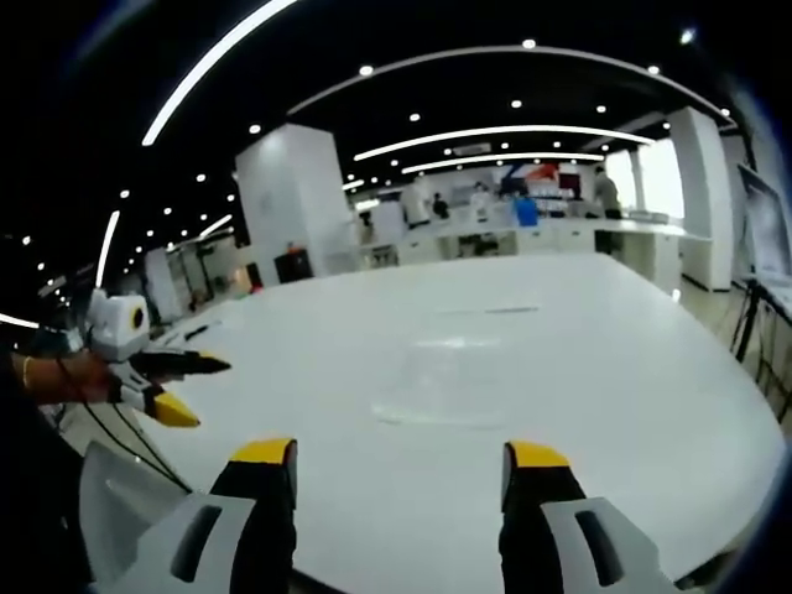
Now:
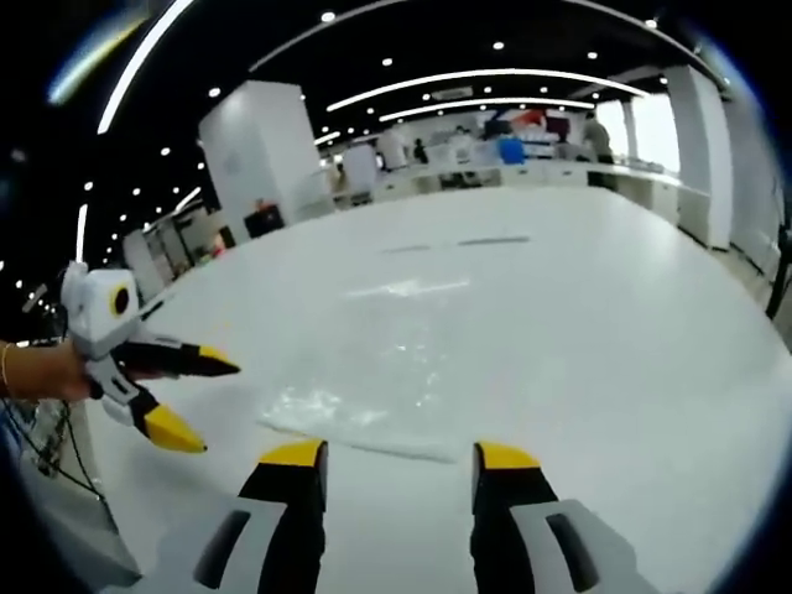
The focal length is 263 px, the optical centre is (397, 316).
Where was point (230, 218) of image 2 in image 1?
[259, 256]
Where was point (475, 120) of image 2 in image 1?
[492, 176]
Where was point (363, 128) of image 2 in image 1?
[386, 178]
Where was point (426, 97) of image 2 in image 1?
[447, 151]
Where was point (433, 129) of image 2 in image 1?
[452, 183]
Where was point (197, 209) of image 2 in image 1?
[222, 239]
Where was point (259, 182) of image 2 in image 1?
[290, 224]
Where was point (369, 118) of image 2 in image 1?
[392, 169]
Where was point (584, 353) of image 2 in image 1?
[565, 383]
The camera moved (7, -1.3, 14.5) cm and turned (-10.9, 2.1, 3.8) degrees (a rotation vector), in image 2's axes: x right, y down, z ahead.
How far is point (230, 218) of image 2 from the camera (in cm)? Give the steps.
In image 1: (259, 256)
Lens distortion: too large to triangulate
Depth by eye: about 240.4 cm
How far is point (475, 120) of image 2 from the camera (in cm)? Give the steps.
In image 1: (492, 176)
Lens distortion: too large to triangulate
Depth by eye: about 416.1 cm
